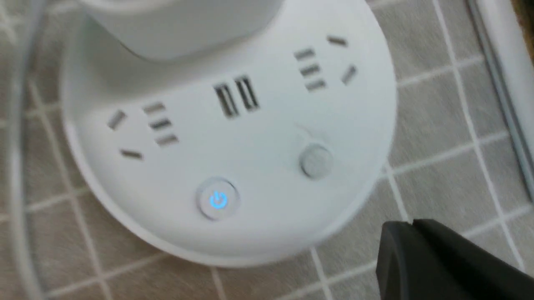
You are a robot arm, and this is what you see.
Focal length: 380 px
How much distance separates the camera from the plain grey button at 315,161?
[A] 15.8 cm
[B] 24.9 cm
A
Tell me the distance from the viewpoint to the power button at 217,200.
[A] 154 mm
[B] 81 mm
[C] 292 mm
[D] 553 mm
A
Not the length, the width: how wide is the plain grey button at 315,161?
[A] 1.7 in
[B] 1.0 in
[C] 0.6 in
C
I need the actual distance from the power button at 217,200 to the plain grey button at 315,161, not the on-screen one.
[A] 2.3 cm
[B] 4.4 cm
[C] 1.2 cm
B
